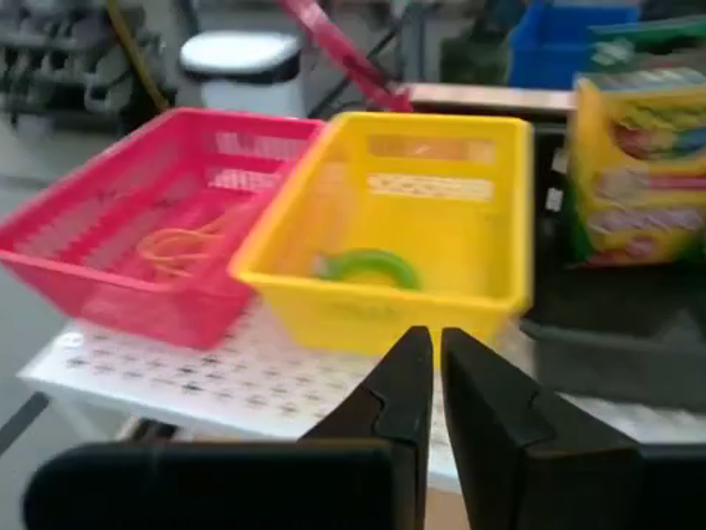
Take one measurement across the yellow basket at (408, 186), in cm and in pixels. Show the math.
Actual size ≈ 11.8 cm
Edge pixels: (252, 234), (530, 234)
Size in the image = 530 − 252 = 278 px
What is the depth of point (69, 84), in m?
2.458
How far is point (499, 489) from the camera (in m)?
0.066
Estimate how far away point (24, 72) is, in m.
2.478
